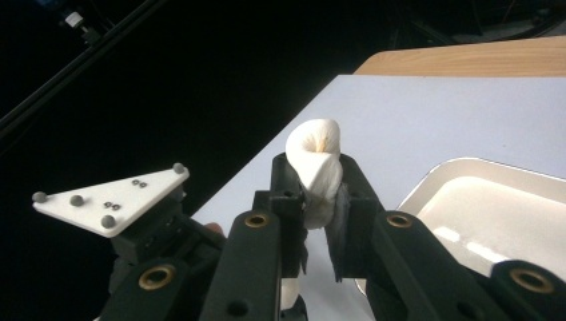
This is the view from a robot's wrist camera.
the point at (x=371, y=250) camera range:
3.1 inches.
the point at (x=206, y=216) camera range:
19.8 inches.
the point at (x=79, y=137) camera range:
37.5 inches.
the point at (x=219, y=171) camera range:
45.4 inches.
